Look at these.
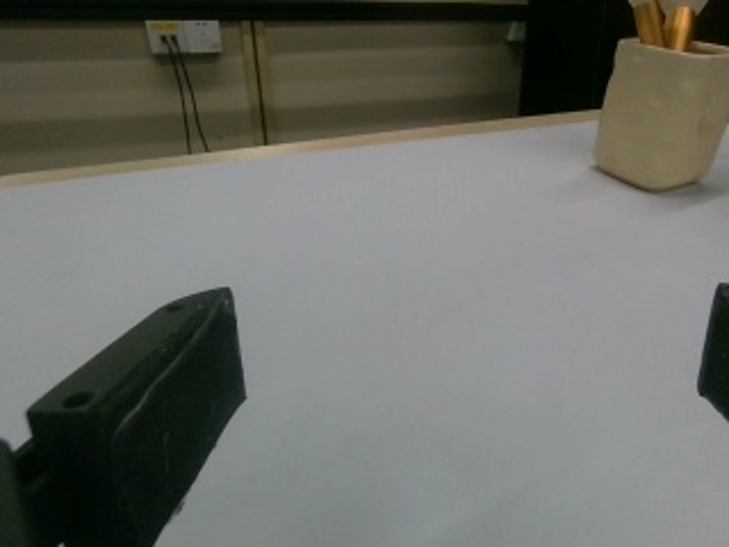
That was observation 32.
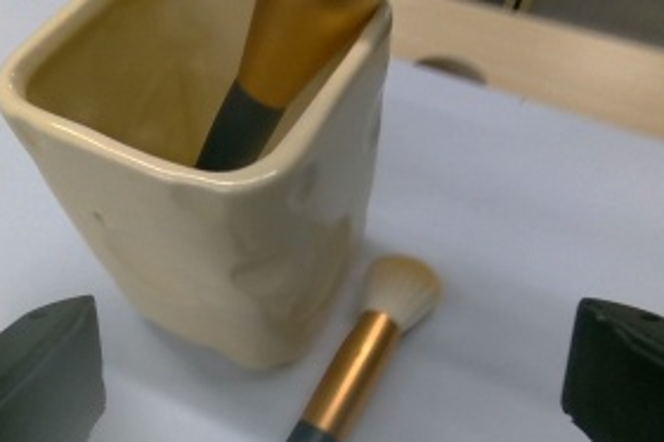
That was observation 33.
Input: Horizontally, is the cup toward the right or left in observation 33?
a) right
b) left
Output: b
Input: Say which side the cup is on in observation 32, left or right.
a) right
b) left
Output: a
